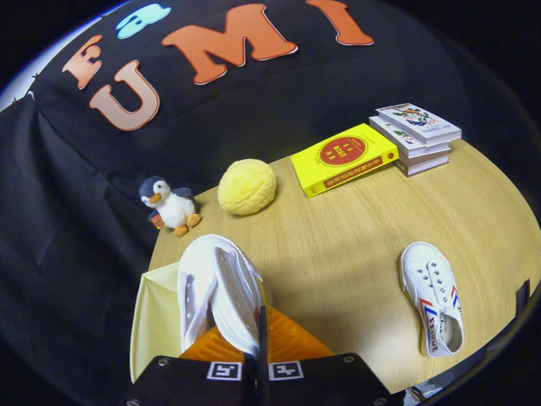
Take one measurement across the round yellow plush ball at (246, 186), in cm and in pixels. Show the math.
Physical span ≈ 14.2 cm
Endpoints: (219, 186), (276, 186)
Span in the image = 276 - 219 = 57 px
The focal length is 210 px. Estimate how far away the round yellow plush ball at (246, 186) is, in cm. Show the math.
Distance from the camera = focal length × physical span / span in the image = 210 × 14.2 / 57 = 52.3 cm
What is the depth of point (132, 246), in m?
0.93
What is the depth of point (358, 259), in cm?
34.0
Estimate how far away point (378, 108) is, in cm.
47.5
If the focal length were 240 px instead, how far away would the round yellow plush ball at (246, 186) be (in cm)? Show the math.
Distance from the camera = focal length × physical span / span in the image = 240 × 14.2 / 57 = 59.8 cm
